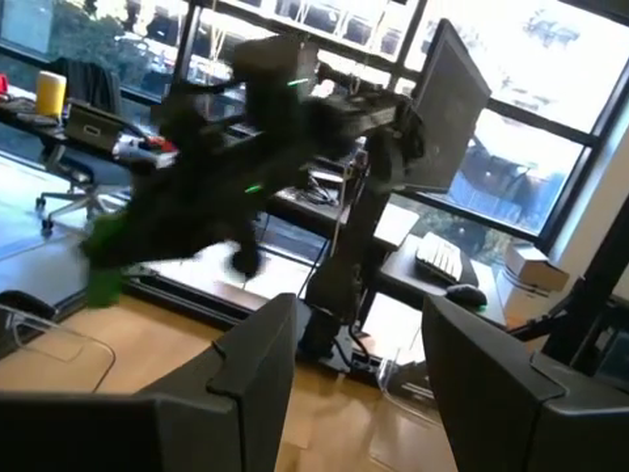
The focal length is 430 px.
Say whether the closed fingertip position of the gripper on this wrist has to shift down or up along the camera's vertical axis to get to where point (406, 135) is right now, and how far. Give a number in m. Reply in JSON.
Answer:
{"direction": "up", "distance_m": 0.163}

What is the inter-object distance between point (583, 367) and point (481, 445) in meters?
3.92

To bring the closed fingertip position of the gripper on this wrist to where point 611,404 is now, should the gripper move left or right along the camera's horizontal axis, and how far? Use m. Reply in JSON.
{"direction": "right", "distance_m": 0.027}

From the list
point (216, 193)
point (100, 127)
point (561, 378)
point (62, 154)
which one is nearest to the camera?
point (561, 378)

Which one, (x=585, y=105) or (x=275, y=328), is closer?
(x=275, y=328)

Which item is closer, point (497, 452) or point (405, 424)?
point (497, 452)

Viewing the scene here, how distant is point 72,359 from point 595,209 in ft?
11.39

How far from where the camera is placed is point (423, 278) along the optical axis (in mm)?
1156

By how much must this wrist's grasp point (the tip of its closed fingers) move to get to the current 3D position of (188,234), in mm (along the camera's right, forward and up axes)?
(-116, 240, 22)

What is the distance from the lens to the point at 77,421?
35 millimetres

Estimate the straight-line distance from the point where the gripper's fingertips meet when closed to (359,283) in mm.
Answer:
616

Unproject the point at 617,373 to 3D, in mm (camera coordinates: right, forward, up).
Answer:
(2293, 3114, -1034)

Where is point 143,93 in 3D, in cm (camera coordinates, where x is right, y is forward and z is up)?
(-141.7, 353.2, 118.0)

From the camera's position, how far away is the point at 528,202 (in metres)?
3.48

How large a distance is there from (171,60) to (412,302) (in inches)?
125.74

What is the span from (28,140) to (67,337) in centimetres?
374.8

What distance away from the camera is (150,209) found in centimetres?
34.6

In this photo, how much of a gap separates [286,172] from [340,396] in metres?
0.42

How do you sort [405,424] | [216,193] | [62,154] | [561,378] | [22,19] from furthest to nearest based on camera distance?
[22,19]
[62,154]
[405,424]
[216,193]
[561,378]

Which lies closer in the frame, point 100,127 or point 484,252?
point 100,127

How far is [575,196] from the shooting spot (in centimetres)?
332.4

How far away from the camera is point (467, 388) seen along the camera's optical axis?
7.8 centimetres

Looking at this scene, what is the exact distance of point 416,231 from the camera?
1.57 meters

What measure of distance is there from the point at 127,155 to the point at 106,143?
103 mm

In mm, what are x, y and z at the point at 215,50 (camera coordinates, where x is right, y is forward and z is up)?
(-796, 3427, 1495)

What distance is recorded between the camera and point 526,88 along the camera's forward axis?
3282 millimetres

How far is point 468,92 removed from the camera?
1.16m
